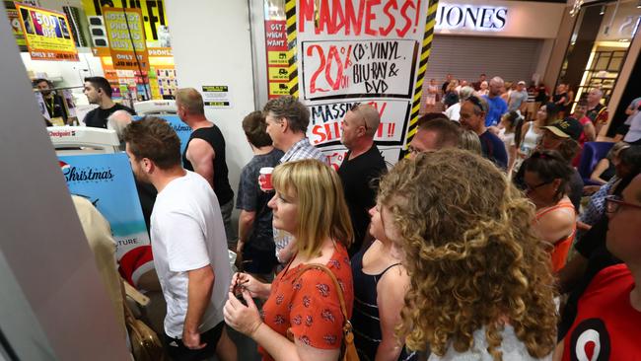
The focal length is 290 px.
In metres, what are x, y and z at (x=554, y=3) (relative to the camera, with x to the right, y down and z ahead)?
(9.03, -6.83, 11.38)

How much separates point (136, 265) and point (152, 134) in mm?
1323

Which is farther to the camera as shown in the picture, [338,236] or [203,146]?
[203,146]

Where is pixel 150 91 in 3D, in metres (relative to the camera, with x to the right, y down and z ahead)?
(-3.96, -2.08, 6.87)

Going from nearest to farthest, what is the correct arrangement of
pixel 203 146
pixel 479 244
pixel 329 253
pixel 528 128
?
pixel 479 244
pixel 329 253
pixel 203 146
pixel 528 128

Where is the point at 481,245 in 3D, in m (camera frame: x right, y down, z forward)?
(0.40, 0.16, 0.74)

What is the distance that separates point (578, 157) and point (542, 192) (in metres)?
3.09

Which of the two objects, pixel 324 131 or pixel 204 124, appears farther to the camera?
pixel 204 124

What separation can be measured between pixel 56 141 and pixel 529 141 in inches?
213

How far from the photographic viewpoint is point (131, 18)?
4.35 m

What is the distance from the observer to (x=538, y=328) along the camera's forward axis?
776mm

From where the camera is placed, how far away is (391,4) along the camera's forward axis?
2.15m

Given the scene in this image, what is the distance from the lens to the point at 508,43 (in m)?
12.1

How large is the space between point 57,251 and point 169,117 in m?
3.58

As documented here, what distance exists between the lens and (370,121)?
2.32 metres

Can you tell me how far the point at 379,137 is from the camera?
2637 millimetres

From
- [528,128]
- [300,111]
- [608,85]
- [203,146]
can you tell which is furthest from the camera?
[608,85]

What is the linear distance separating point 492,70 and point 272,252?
13317 millimetres

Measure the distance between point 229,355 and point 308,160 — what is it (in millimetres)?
1591

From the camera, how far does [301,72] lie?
2.22 metres

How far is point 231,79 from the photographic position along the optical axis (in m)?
3.37

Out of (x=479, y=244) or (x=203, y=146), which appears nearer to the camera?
(x=479, y=244)

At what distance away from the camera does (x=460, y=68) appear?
12.1 m
